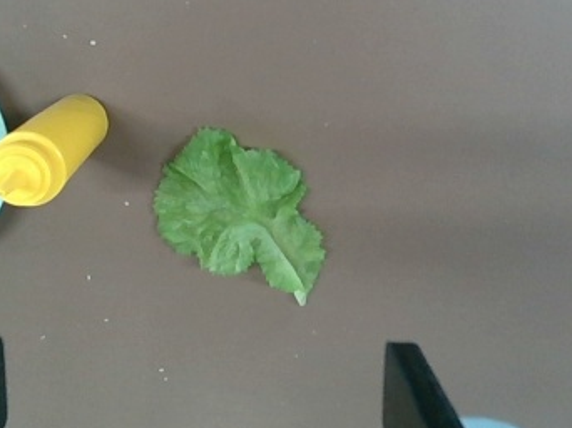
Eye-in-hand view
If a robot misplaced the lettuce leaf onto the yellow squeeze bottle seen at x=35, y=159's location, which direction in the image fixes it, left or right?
right
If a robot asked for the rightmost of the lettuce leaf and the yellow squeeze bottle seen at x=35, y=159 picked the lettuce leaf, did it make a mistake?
no
